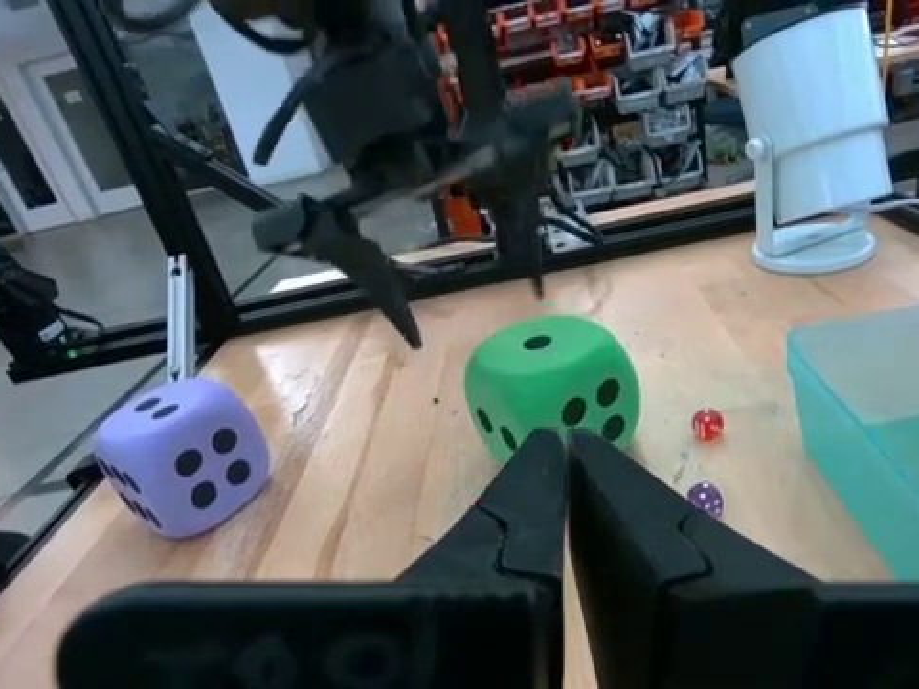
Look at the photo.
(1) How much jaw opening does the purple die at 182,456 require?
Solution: About 9.3 centimetres
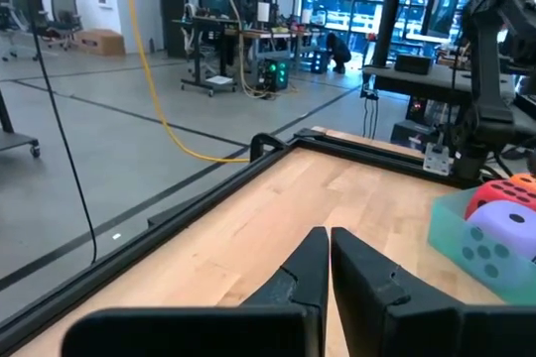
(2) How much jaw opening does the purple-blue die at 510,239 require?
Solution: About 10.5 centimetres
